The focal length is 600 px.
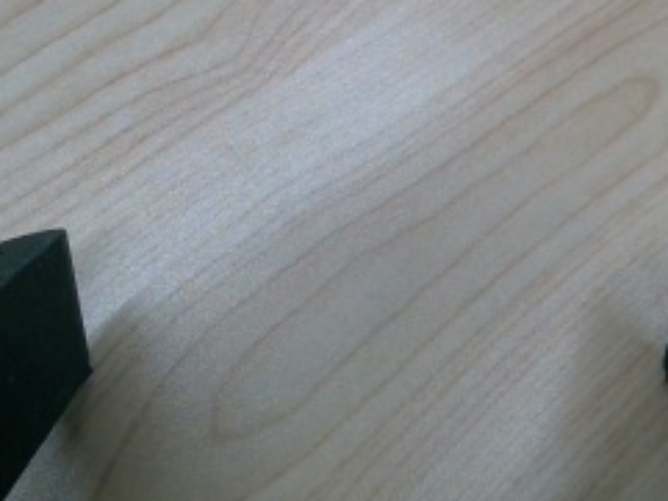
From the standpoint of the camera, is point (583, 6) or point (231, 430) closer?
point (231, 430)

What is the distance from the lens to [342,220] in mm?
105

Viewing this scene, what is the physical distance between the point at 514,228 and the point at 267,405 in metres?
0.05

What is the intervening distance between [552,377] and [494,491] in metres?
0.02

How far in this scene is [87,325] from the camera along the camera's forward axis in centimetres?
9.8

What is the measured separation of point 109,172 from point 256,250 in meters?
0.03

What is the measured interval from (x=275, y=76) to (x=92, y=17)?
0.04 m

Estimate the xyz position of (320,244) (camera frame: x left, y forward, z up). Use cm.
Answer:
(0.2, 10.3, 0.1)

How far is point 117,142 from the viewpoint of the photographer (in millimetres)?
112

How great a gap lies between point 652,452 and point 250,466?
0.06m

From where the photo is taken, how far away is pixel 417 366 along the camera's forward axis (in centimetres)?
9.5

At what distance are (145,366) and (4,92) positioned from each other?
0.06 m

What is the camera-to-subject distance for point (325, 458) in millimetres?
89

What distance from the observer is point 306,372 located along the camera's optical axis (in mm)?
94

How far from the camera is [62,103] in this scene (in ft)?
0.38

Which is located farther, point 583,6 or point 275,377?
point 583,6

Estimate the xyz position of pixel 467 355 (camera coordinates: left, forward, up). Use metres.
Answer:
(-0.021, 0.096, -0.017)

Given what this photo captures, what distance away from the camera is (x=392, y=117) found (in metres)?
0.11

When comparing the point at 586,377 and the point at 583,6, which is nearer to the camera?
the point at 586,377

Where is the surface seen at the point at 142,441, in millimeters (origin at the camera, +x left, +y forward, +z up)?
(29, 90, -29)

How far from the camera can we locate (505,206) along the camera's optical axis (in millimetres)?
107
